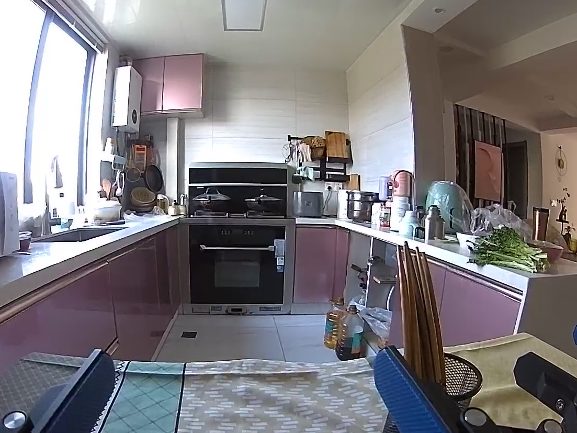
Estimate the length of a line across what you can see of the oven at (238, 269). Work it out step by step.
Physical span: about 76.9 cm
Edge pixels: (238, 219), (238, 313)
Span in the image = 313 - 219 = 94 px
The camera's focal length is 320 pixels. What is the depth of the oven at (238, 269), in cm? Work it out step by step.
Distance = focal length * physical span / span in the image = 320 * 76.9 / 94 = 261.8 cm
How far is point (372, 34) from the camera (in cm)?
191.5
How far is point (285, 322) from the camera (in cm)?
248.1
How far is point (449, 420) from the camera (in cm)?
6.5
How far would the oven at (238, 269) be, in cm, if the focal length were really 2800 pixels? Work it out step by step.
Distance = focal length * physical span / span in the image = 2800 * 76.9 / 94 = 2290.6 cm
